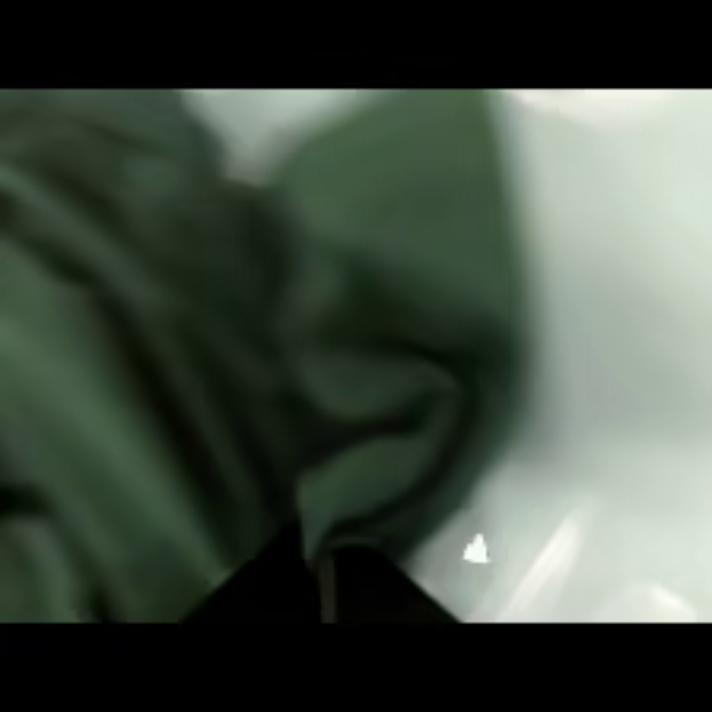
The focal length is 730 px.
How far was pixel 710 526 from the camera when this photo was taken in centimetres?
15.9

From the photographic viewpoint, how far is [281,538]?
0.580ft
